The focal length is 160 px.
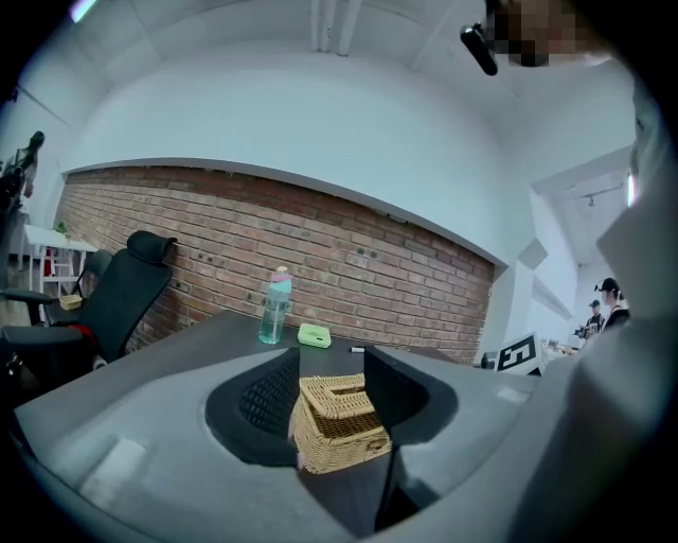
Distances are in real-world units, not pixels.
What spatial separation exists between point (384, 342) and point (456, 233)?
28.48 inches

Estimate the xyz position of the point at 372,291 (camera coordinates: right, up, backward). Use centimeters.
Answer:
(18.0, -11.1, -81.3)

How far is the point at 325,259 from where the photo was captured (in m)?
0.778

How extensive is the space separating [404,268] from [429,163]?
63.0cm

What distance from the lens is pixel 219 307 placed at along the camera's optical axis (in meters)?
0.681

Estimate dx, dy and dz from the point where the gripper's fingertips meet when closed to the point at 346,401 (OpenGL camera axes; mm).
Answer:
(7, -158, -104)

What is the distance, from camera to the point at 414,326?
850 mm

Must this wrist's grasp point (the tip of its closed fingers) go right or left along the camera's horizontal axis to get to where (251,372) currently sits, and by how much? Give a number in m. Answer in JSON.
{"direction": "left", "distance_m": 0.053}

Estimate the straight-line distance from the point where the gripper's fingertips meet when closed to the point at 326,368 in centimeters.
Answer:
43.9

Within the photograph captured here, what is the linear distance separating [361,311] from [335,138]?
0.885 metres

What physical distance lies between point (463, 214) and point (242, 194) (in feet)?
4.080

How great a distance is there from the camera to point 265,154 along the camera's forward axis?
0.603 meters

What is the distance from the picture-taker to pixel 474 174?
0.813m

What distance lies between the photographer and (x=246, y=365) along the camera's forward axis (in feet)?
0.247

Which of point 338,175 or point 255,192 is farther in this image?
point 255,192

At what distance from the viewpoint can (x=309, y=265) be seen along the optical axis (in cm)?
76.5

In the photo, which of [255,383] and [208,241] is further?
[208,241]

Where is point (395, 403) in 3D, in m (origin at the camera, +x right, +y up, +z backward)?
(0.034, -0.078, -0.074)

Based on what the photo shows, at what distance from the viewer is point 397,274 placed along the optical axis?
839 millimetres

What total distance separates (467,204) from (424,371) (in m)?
1.137

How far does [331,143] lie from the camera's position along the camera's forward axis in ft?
2.138

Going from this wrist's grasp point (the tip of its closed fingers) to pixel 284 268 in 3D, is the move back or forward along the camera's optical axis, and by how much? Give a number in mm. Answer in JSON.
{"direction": "forward", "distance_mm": 428}

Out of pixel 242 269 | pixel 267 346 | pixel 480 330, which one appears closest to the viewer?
pixel 267 346

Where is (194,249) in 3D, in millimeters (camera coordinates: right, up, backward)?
(-747, 105, -664)

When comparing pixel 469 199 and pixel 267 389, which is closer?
pixel 267 389

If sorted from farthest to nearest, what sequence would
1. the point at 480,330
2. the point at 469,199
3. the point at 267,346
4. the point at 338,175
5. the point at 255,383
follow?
1. the point at 480,330
2. the point at 469,199
3. the point at 338,175
4. the point at 267,346
5. the point at 255,383

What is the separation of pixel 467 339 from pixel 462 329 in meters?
0.127
